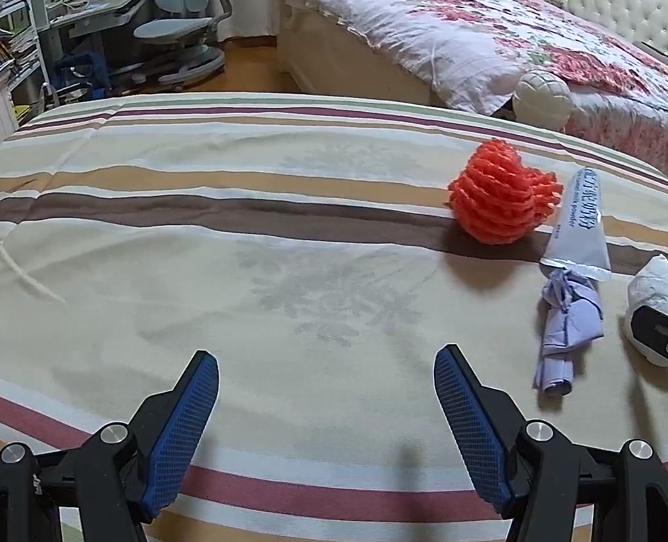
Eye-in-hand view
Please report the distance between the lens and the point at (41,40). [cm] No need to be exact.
about 111 centimeters
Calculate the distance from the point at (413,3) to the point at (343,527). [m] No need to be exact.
about 0.98 meters
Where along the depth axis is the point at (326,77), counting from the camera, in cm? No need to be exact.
about 132 centimeters
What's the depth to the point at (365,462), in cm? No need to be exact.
about 12 centimeters
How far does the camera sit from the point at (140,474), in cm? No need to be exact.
about 6 centimeters
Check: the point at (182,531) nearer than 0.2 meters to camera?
yes
